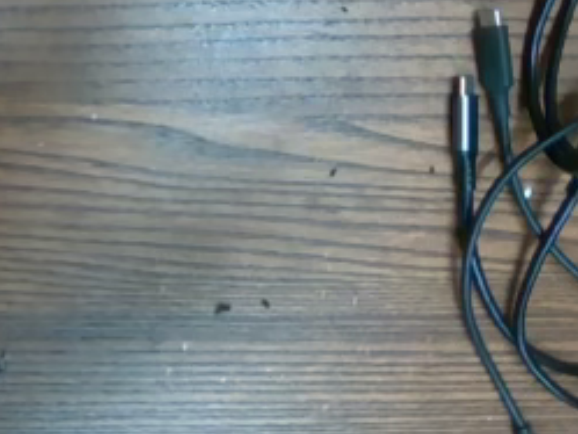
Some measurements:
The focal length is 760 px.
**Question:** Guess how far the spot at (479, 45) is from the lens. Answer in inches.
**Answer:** 10.9

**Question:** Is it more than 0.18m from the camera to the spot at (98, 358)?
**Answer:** Yes

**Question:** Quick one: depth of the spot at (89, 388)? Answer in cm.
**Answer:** 27.2

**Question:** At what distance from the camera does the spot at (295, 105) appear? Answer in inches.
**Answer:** 10.5

